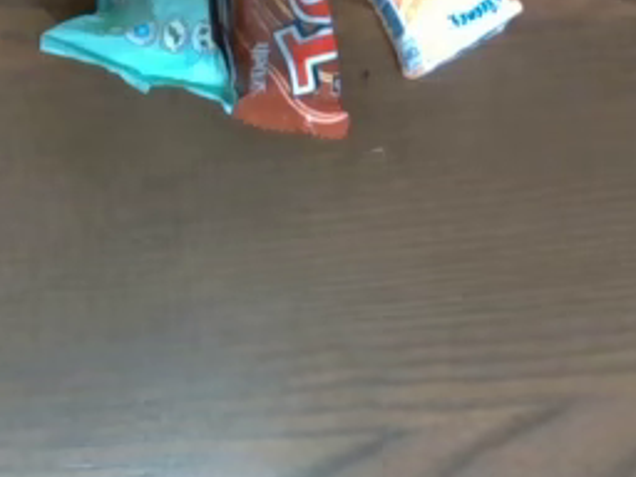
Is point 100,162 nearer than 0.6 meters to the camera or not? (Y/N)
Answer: Y
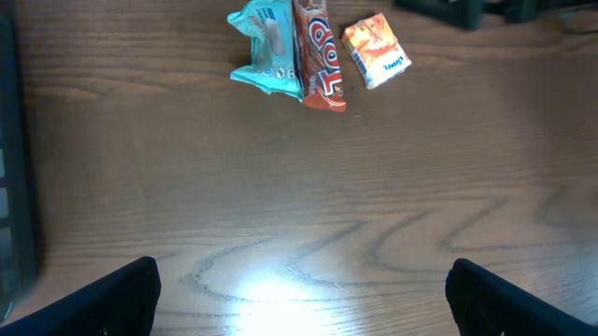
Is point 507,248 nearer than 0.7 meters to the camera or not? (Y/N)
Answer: Y
